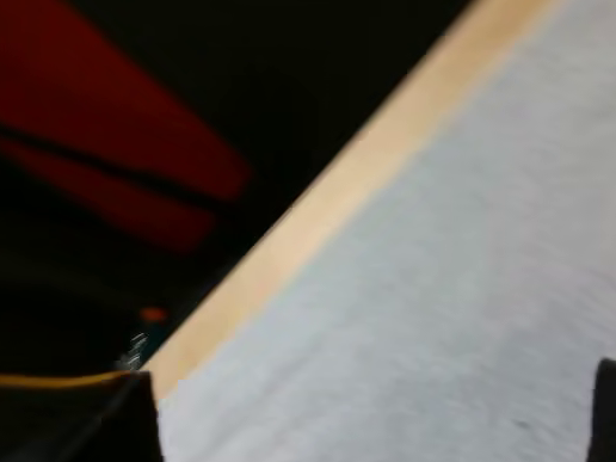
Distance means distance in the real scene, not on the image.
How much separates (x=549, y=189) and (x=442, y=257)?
76 mm

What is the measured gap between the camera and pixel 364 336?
44.9 centimetres

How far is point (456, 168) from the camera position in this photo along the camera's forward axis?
426 mm

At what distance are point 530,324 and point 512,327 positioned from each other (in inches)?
0.43

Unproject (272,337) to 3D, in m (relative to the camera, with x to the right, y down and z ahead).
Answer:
(-0.026, 0.079, 0.538)

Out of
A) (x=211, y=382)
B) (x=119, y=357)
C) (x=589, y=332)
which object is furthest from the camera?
(x=119, y=357)

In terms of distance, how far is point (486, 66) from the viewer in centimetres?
43.4

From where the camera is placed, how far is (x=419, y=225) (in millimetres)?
438

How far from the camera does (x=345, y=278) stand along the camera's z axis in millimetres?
485

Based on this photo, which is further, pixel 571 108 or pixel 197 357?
pixel 197 357

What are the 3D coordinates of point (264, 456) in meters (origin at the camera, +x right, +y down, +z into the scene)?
(-0.030, 0.156, 0.499)

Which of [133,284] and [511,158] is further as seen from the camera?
[133,284]

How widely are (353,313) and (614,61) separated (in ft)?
0.697

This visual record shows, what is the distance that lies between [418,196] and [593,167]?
0.124 meters

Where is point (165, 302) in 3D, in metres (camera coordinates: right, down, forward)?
(-0.261, 0.132, 1.342)

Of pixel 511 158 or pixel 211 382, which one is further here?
pixel 211 382

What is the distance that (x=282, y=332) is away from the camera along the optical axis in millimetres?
529

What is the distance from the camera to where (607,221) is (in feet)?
1.078

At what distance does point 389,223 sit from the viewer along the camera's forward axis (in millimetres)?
463

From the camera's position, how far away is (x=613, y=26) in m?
0.361

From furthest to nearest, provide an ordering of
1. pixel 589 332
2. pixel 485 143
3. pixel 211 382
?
pixel 211 382, pixel 485 143, pixel 589 332

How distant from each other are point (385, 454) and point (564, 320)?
0.133 metres

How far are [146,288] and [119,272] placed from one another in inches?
2.25
